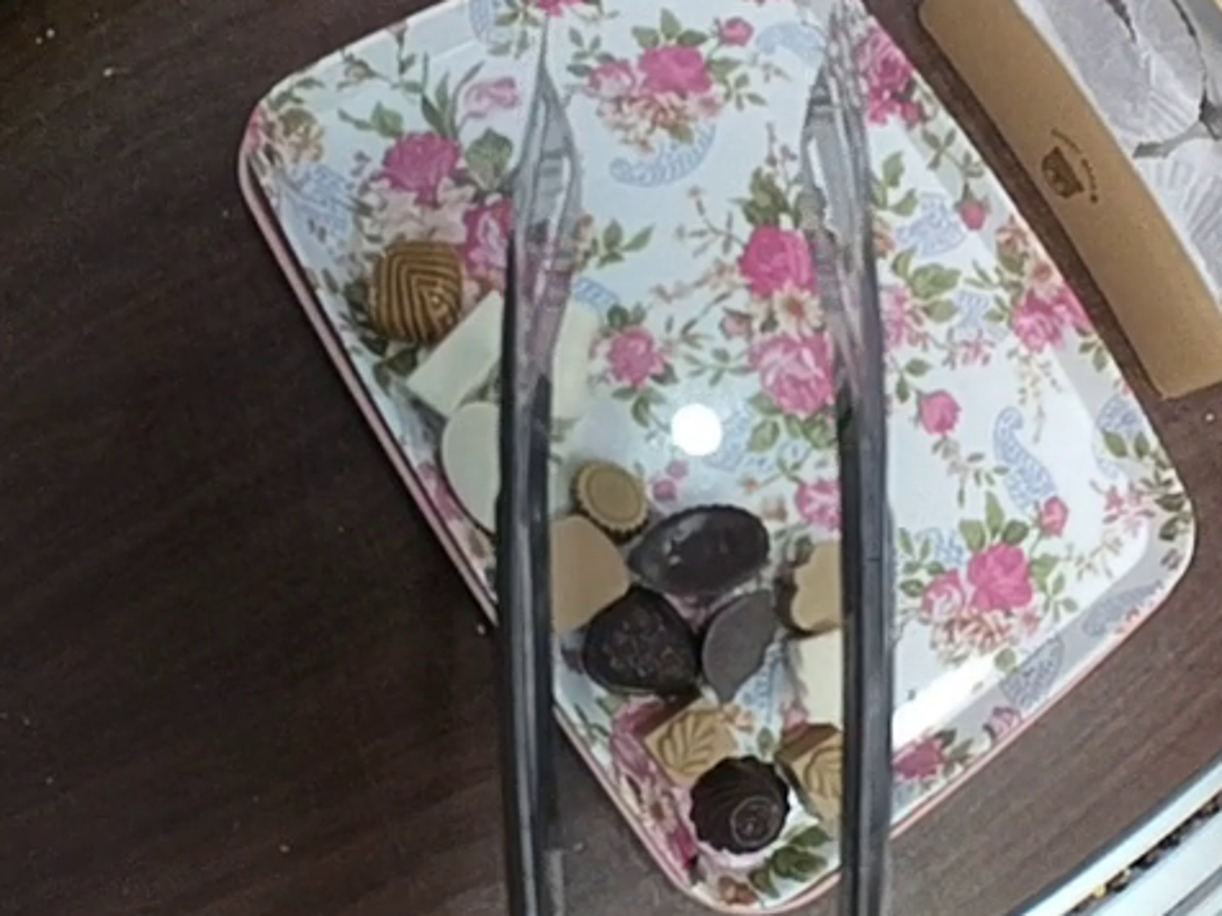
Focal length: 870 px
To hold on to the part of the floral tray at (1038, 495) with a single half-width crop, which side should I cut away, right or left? Left
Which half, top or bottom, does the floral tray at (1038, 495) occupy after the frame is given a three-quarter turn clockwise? Top
